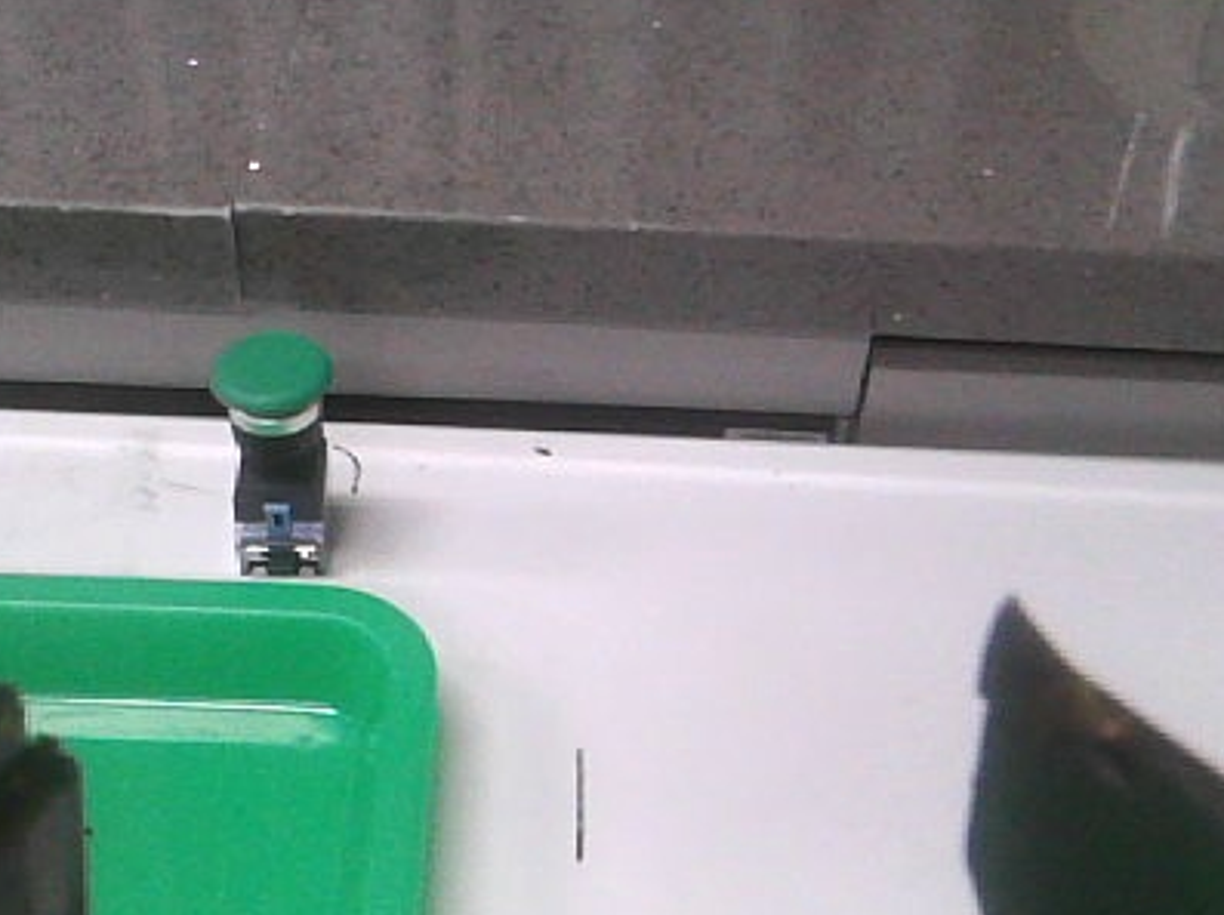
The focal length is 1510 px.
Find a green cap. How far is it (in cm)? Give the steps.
Pixel: (269, 374)
Opposite edges: (214, 374), (331, 374)
Size in pixels = 331 − 214 = 117 px
Actual size ≈ 3.7 cm
Distance from the camera = focal length × actual size ÷ size in pixels = 1510 × 3.7 ÷ 117 = 47.8 cm
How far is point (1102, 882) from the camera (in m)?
0.093
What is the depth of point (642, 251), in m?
0.517
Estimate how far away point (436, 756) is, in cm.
41.8
